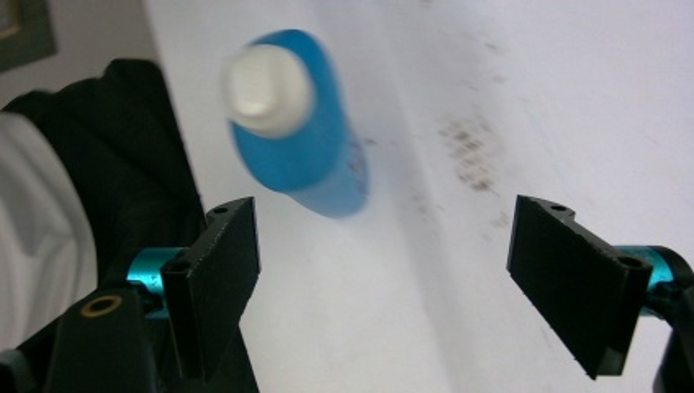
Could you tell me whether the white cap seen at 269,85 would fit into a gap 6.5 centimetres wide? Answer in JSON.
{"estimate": true}

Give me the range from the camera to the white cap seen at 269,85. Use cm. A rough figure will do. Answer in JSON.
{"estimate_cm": 12}

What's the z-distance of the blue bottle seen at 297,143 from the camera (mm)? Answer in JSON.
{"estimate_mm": 146}

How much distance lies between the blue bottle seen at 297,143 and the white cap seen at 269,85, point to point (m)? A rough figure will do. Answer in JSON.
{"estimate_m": 0.03}

